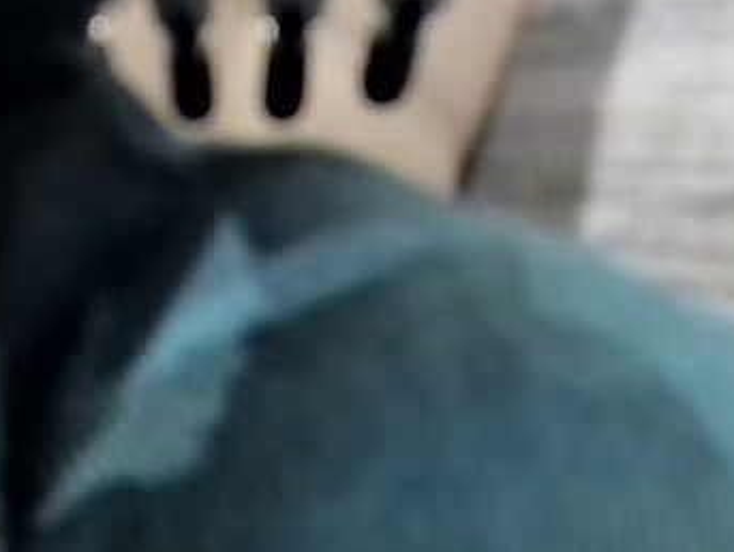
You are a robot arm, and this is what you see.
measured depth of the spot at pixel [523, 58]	47.5 cm
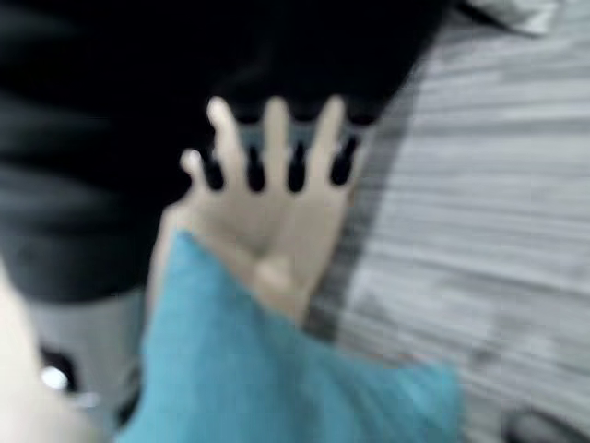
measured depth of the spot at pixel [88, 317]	11.5 cm
